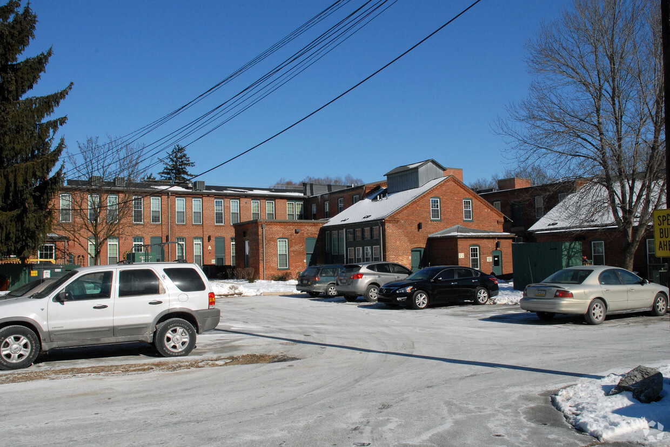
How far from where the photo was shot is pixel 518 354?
10.4 m

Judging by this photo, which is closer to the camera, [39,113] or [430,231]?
[39,113]

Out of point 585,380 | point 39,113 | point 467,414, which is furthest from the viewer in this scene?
point 39,113

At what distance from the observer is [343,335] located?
1349cm

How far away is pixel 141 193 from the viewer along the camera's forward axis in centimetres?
4600

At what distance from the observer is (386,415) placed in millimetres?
6504

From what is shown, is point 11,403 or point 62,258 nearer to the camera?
point 11,403

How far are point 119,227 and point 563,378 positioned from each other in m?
36.4

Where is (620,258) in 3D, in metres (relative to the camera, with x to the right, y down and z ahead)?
(17.17, 2.11, 33.00)

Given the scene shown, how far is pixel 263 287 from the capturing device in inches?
1407

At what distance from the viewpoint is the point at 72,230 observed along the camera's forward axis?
38062 mm

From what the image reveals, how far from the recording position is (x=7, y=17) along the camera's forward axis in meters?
19.8

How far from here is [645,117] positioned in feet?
72.1

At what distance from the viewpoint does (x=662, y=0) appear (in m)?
7.26

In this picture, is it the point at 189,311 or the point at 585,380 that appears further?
the point at 189,311

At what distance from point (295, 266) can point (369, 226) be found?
804 cm

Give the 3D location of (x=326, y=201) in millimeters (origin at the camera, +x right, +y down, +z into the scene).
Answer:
(-875, -2258, 57344)

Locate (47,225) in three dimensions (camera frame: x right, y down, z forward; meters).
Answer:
(-10.88, 0.06, 20.77)

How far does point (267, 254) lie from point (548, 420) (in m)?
38.8

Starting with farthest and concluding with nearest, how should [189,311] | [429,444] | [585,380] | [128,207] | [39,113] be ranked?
[128,207] > [39,113] > [189,311] > [585,380] > [429,444]

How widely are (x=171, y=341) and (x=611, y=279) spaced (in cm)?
1153

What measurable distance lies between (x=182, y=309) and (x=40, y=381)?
2.77 m

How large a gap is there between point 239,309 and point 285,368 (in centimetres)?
1260
